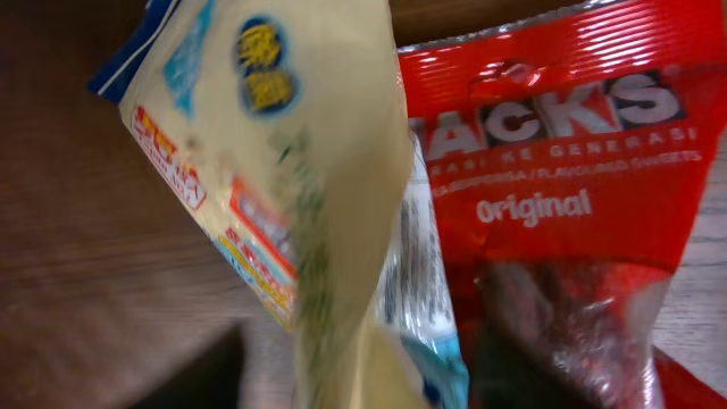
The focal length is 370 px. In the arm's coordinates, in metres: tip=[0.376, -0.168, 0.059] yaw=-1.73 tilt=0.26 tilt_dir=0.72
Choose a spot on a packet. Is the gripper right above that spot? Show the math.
Packet: pixel (566, 101)
Spot straight below the gripper: (392, 242)
Offset right in the image ≈ 0.052 m
Offset up in the image ≈ 0.059 m
Image right, in the arm's axes = (cos(yaw), sin(yaw)) = (cos(-1.73), sin(-1.73)) = (-0.159, -0.987)
Image up, in the arm's axes = (-sin(yaw), cos(yaw)) = (0.987, -0.159)
Move = offset right * image right + offset up * image up = 0.052 * (-0.159, -0.987) + 0.059 * (0.987, -0.159) = (0.050, -0.061) m
New position = tip + move = (0.376, -0.168) + (0.050, -0.061) = (0.426, -0.229) m
Distance to move = sqrt(0.050^2 + (-0.061)^2) = 0.079 m
Lined up (within 0.02 m)? 0.079 >= 0.02, so no
